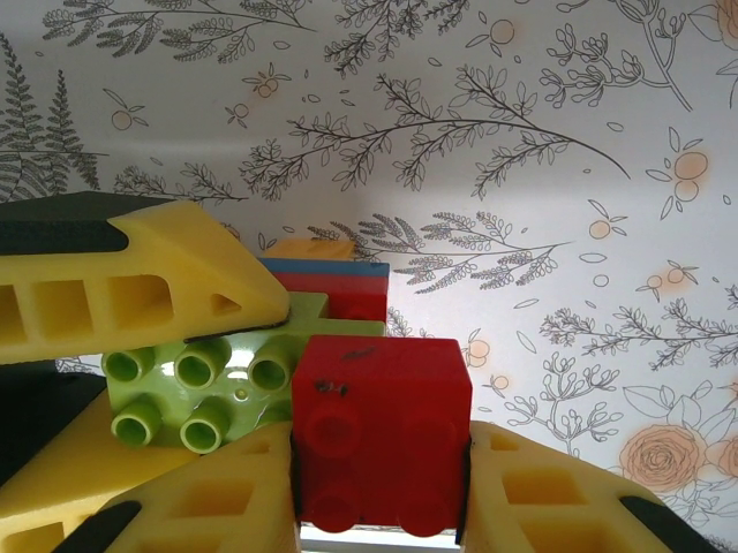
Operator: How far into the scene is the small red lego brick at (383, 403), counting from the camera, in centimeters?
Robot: 7.5
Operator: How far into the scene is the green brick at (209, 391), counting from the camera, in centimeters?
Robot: 10.1
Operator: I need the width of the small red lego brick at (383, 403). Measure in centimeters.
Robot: 3.0
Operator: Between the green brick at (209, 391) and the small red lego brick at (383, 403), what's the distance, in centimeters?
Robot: 4.6
